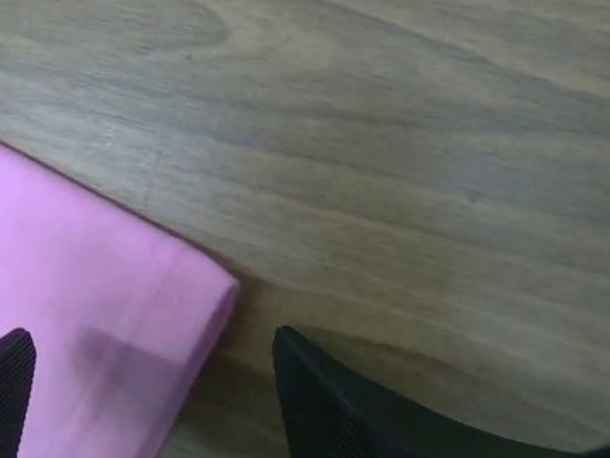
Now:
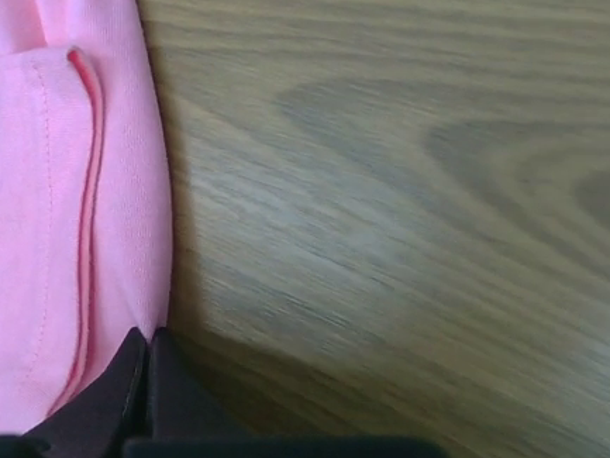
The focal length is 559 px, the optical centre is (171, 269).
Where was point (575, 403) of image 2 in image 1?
out of view
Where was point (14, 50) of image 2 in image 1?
out of view
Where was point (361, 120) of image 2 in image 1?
out of view
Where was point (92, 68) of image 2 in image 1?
out of view
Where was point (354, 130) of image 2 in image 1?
out of view
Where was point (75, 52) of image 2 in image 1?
out of view
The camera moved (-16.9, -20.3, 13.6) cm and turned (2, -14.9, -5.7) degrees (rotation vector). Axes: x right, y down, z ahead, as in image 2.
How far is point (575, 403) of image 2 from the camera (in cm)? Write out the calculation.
In image 1: out of view, so can't triangulate
Depth by eye ~ 10.5 cm
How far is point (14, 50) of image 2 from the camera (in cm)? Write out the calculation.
In image 1: out of view, so can't triangulate
Depth by eye ~ 17.2 cm
